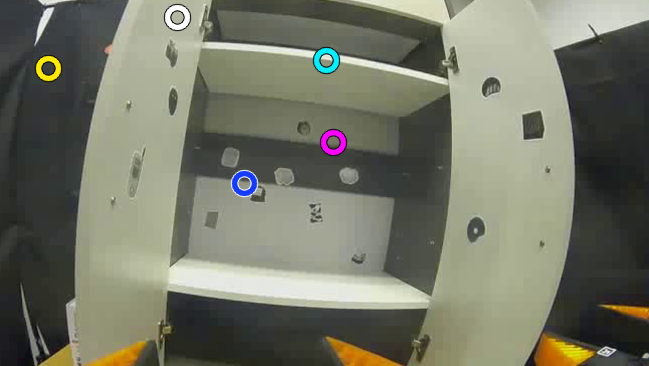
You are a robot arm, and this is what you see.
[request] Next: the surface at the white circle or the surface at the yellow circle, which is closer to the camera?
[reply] the surface at the white circle
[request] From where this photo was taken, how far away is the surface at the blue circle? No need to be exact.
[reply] 29 inches
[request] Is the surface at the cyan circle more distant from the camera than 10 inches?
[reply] yes
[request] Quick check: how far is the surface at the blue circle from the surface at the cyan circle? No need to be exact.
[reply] 15 inches
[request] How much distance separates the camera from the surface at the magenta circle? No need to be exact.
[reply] 31 inches
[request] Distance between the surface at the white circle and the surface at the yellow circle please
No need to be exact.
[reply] 35 inches
